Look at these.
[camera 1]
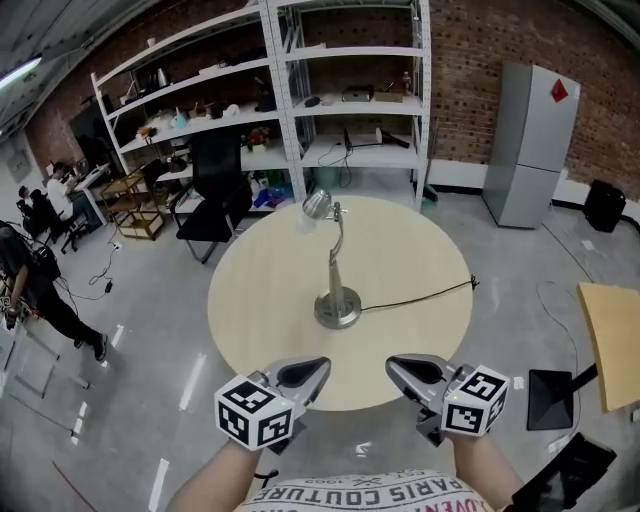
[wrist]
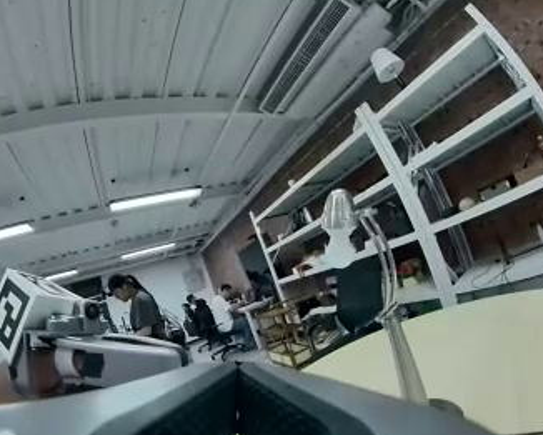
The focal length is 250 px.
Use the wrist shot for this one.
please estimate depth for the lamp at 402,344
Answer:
0.33 m
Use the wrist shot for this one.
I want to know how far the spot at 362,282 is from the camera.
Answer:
1.71 m
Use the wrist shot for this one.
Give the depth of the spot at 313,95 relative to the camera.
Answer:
2.33 m
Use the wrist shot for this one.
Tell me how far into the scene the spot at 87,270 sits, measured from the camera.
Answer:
4.12 m
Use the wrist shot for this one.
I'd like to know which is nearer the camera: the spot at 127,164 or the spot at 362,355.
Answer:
The spot at 362,355
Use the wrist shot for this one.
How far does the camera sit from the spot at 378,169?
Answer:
2.37 m
